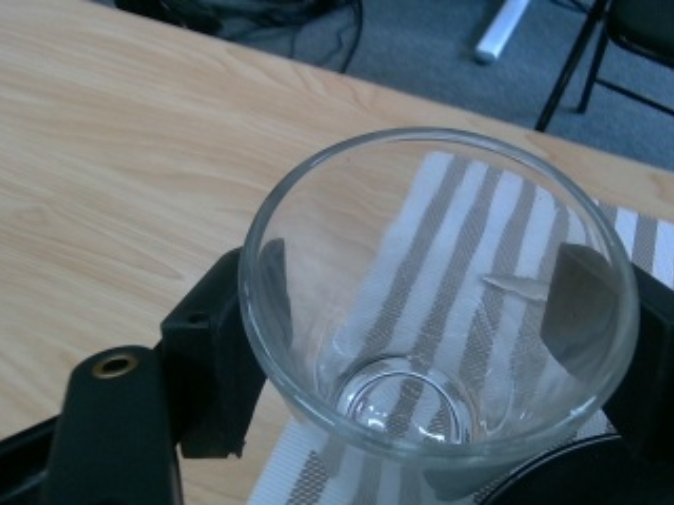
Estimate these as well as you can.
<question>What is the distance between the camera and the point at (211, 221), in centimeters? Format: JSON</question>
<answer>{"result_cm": 27}</answer>
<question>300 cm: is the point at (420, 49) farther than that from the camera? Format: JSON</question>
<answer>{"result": false}</answer>
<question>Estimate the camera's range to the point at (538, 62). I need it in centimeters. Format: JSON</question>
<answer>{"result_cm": 134}</answer>
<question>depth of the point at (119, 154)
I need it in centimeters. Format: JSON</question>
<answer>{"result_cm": 30}</answer>
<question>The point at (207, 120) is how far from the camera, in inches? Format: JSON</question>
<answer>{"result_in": 12}</answer>
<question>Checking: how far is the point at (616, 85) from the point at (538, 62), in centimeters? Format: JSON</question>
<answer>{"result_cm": 24}</answer>
